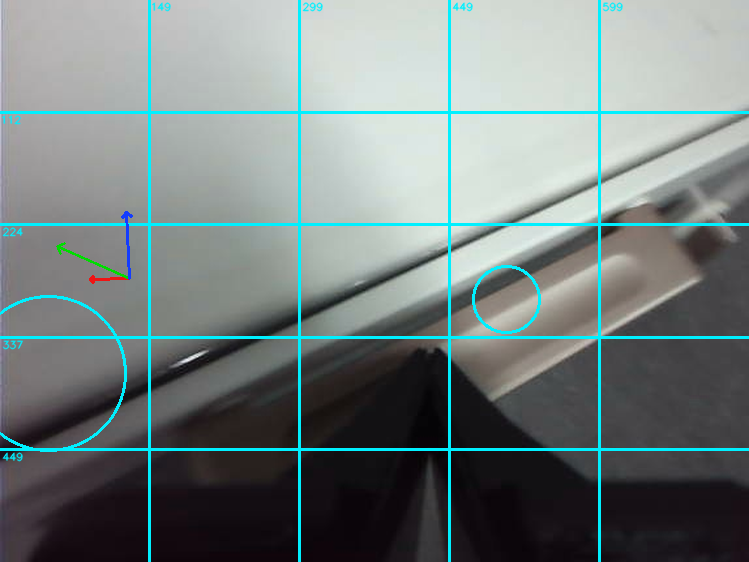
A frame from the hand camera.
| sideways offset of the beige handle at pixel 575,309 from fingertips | 35 millimetres to the right |
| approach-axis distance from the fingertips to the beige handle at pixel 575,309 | 25 millimetres |
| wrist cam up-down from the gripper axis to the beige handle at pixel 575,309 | 7 millimetres up |
